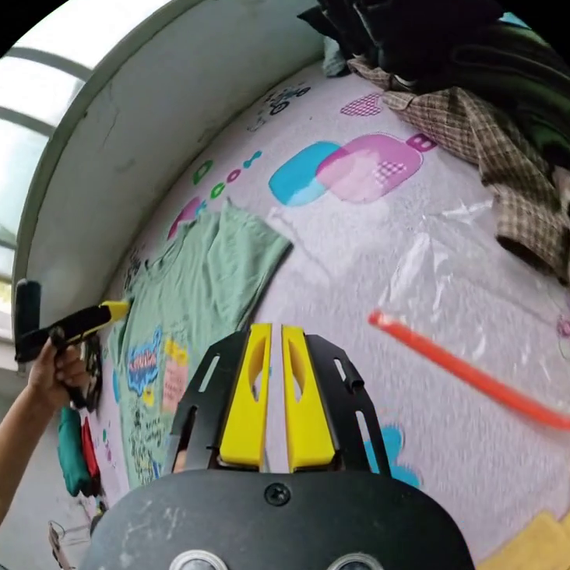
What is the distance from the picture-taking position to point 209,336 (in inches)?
13.80

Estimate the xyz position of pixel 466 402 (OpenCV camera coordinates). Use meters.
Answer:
(0.177, 0.103, 0.146)

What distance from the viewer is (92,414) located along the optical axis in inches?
27.23

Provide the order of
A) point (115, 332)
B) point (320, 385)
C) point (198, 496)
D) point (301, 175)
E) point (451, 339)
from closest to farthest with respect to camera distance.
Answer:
point (198, 496), point (320, 385), point (451, 339), point (301, 175), point (115, 332)

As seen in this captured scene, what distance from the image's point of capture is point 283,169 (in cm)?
40.5

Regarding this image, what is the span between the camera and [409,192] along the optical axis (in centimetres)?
25.7

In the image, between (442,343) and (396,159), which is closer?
(442,343)

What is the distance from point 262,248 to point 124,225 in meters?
0.788

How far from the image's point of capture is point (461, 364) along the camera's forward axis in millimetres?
163

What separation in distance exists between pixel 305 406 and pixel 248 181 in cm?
48.3

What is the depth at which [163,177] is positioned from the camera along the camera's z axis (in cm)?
72.1

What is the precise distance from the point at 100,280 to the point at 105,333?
285 mm

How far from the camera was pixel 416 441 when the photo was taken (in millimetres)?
156

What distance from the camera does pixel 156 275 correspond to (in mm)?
558

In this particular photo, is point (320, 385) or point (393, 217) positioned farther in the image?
point (393, 217)

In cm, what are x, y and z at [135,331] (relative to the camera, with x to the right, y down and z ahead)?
(-43.8, 11.9, 54.0)

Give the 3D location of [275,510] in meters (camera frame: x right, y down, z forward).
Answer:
(-0.002, 0.050, 0.032)

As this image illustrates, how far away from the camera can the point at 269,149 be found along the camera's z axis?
46.2cm

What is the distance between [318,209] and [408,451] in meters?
0.328

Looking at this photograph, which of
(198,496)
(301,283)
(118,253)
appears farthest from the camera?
(118,253)

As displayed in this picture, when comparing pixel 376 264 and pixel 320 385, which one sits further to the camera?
pixel 376 264

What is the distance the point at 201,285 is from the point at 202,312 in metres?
0.061

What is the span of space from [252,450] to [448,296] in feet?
0.761
